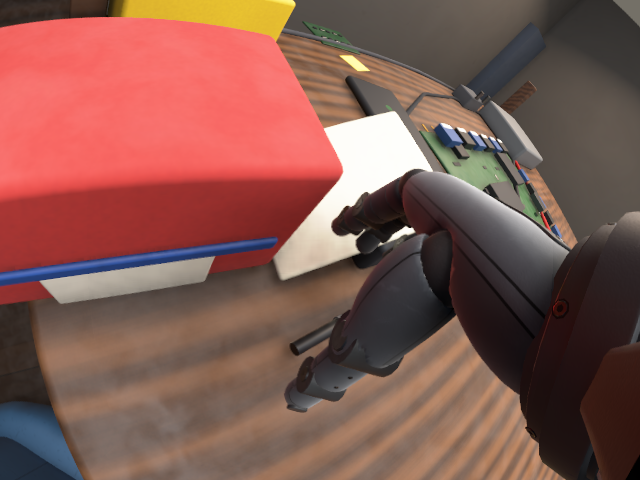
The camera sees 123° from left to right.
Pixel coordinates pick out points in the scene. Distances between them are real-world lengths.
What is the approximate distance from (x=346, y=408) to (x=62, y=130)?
27.0 cm

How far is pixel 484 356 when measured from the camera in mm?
62

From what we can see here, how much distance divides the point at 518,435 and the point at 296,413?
0.371m

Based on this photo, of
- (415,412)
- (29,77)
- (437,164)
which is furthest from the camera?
(437,164)

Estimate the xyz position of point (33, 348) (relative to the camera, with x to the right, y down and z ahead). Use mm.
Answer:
(-852, 323, 546)

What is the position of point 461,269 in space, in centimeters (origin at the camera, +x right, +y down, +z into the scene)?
(3.6, 0.8, 7.0)

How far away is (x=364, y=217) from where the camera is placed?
17.1 cm

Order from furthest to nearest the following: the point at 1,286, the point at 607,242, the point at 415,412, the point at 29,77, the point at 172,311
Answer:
the point at 415,412 → the point at 172,311 → the point at 1,286 → the point at 29,77 → the point at 607,242

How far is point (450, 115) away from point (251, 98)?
32.60 inches

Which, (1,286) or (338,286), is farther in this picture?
(338,286)

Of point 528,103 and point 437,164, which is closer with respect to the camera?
point 437,164

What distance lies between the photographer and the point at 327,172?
0.155 meters

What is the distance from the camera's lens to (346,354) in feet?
0.328

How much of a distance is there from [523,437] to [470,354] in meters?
0.199

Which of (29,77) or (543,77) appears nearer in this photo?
(29,77)

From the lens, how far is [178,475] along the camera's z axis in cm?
14.0

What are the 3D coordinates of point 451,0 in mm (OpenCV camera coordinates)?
(647, -1178, 1025)

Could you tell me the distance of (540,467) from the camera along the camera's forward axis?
30.0 cm

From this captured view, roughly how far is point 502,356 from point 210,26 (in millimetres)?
254

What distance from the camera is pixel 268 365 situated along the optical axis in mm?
214

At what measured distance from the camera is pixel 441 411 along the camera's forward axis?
0.882ft

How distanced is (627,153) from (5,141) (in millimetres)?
2687

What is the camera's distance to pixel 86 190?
3.53 inches
